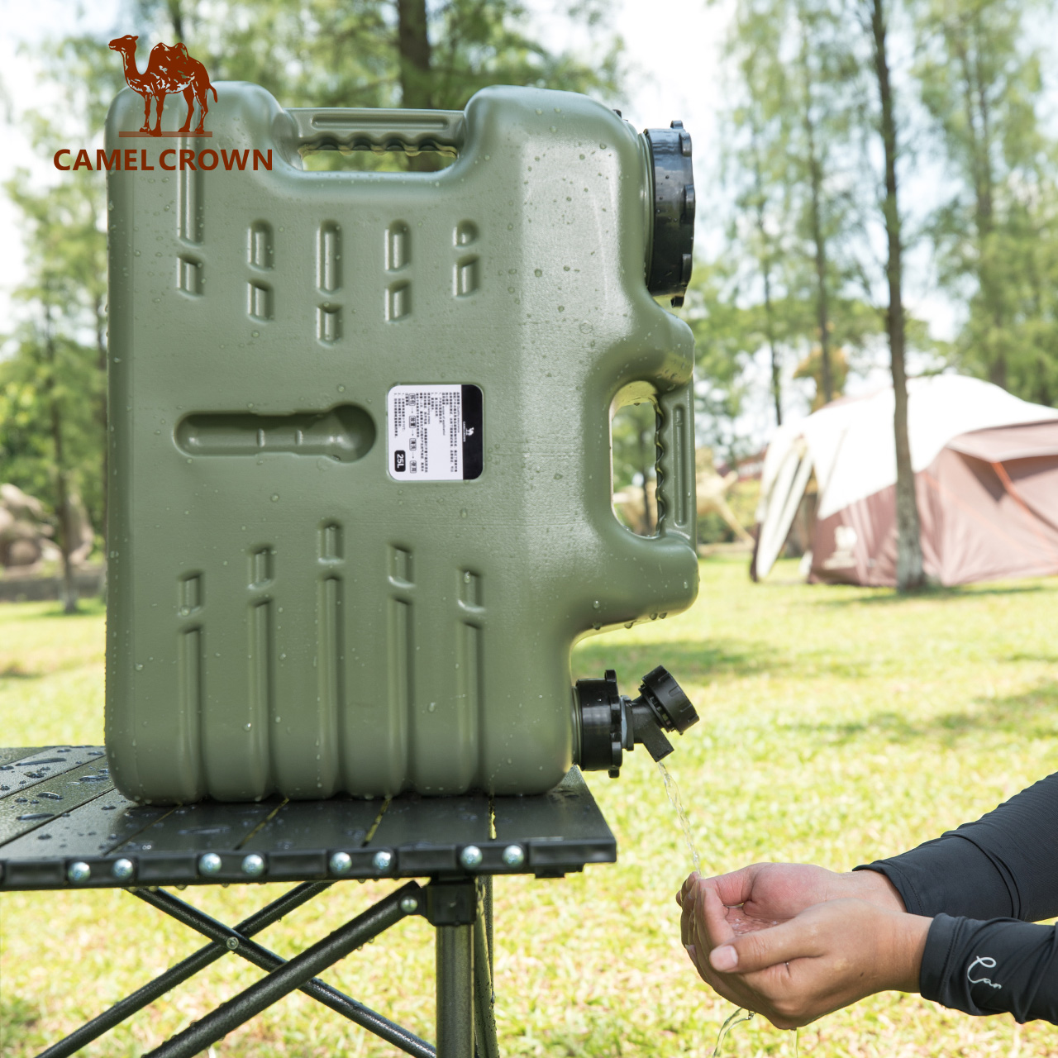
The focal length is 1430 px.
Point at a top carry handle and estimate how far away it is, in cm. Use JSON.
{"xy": [380, 131], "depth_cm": 96.9}
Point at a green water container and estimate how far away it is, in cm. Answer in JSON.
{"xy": [386, 442], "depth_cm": 89.6}
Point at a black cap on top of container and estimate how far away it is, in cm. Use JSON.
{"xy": [671, 212], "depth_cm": 95.4}
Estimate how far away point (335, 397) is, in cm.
89.9
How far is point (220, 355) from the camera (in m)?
0.90
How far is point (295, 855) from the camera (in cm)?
79.8
